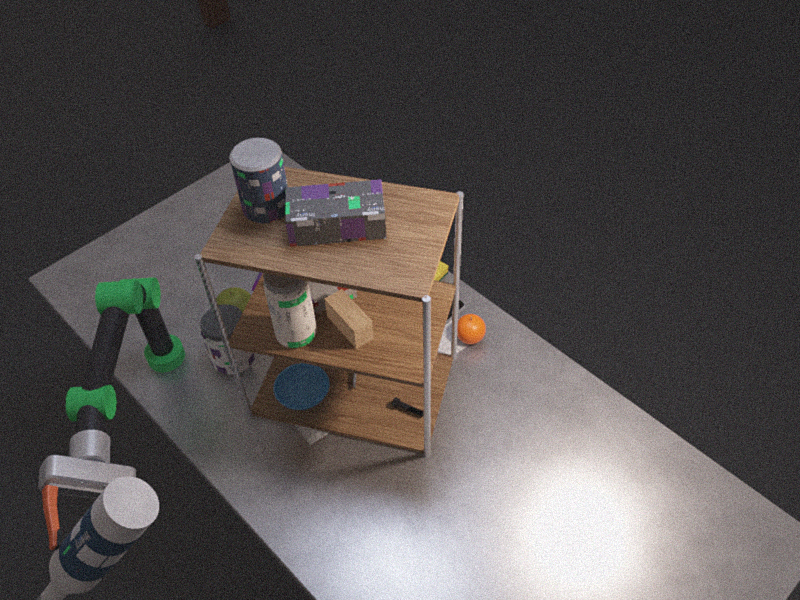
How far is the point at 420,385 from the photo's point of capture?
1248 mm

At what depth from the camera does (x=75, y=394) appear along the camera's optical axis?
125.7 cm

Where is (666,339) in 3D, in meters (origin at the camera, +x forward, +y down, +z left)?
(2.358, 0.119, -0.800)

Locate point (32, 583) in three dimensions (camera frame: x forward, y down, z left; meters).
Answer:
(1.932, 0.697, 0.904)

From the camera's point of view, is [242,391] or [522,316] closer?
[242,391]

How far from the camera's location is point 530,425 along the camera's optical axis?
4.734 ft

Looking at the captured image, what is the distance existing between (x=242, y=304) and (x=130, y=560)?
83.6cm

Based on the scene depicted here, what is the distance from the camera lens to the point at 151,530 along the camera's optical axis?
6.602 feet

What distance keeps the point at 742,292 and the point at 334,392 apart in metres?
1.56

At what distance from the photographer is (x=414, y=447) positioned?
4.622 ft

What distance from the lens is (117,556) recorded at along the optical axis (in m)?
1.06

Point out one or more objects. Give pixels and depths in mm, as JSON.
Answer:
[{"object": "box", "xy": [335, 213], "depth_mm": 1120}, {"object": "bowl", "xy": [301, 386], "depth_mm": 1496}]

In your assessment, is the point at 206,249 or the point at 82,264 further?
the point at 82,264

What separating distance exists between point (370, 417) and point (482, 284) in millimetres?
1147

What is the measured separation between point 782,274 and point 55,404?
89.11 inches

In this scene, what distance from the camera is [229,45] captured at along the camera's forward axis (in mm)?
3468

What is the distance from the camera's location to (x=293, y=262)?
1.13 metres

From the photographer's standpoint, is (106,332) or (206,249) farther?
(106,332)
